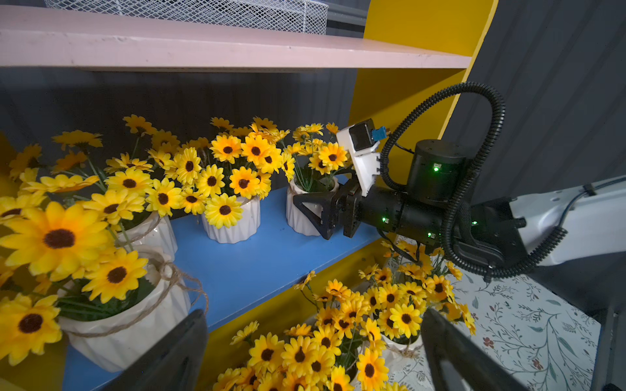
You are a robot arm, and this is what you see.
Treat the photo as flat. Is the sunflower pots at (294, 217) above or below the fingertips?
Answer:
above
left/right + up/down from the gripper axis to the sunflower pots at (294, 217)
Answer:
3 cm to the left, 11 cm down
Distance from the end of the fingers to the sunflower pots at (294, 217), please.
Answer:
approximately 28 cm
